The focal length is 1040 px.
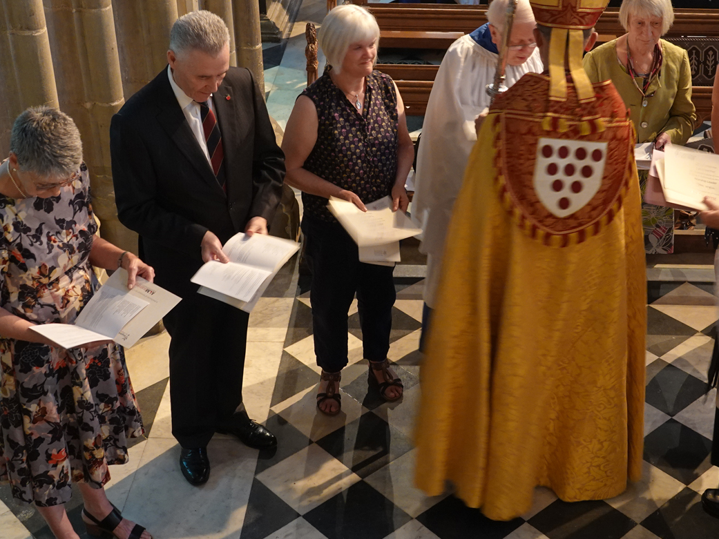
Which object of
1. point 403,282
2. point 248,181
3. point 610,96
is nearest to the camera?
point 610,96

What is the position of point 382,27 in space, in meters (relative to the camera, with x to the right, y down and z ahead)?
(0.13, -1.37, 5.85)

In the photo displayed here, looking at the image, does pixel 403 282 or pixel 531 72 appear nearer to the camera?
pixel 531 72

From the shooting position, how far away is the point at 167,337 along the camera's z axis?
4880 mm

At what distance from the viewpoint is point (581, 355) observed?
3.43m

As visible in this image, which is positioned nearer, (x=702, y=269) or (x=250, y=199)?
(x=250, y=199)

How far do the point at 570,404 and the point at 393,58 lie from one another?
3784 millimetres

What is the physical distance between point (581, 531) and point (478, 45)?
5.88 ft

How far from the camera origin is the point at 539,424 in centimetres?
350

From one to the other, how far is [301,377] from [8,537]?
1.33m

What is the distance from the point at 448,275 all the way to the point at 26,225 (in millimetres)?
1272

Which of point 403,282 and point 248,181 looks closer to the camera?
point 248,181

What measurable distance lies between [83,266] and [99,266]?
0.11 m

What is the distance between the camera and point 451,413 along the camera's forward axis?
139 inches

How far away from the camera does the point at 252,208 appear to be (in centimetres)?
374

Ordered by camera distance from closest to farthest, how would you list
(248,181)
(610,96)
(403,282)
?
(610,96), (248,181), (403,282)

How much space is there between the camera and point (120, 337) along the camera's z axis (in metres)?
3.12

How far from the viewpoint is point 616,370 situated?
3.46 metres

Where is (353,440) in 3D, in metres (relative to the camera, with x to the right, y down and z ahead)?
(-0.02, 0.68, 4.19)

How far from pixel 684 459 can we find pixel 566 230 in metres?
1.32

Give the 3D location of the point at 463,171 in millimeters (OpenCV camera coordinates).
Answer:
(374, -351, 3712)

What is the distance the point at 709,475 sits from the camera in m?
3.92

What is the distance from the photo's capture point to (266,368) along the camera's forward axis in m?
4.64
